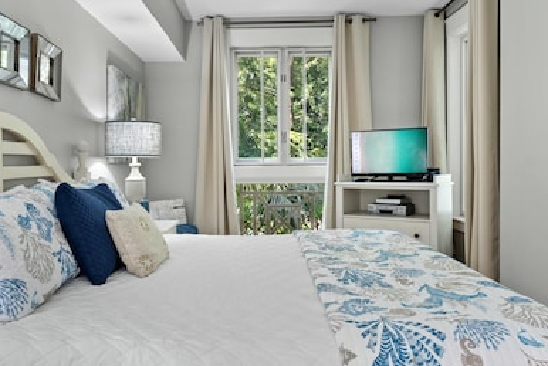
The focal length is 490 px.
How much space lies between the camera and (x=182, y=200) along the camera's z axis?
180 inches

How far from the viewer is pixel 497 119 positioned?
3.48 metres

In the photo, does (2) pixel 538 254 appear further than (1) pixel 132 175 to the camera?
No

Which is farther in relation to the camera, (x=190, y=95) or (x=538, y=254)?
(x=190, y=95)

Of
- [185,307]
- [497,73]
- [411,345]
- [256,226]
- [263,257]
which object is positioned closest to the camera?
[411,345]

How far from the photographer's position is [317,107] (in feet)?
15.8

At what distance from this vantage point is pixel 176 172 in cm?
467

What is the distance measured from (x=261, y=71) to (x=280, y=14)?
0.59 meters

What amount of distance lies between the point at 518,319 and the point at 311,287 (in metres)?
0.65

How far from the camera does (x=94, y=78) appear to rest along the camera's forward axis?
3.27 m

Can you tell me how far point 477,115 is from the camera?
11.5 feet

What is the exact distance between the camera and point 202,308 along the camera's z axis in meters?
1.51

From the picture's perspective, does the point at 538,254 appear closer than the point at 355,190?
Yes

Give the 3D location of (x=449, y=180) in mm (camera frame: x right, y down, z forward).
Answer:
(1451, -19, 4123)

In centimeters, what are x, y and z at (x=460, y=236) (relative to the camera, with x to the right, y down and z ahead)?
(157, 45, 420)

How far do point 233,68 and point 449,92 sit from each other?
2009mm

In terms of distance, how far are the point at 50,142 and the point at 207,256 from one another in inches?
44.1

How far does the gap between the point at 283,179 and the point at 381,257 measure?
2.60m

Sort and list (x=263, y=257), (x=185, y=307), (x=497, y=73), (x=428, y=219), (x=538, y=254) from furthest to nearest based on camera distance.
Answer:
1. (x=428, y=219)
2. (x=497, y=73)
3. (x=538, y=254)
4. (x=263, y=257)
5. (x=185, y=307)

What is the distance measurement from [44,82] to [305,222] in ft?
9.50

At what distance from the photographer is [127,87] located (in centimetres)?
392

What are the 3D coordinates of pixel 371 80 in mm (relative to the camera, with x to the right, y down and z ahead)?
(909, -969, 4625)

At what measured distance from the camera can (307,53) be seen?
4760 mm
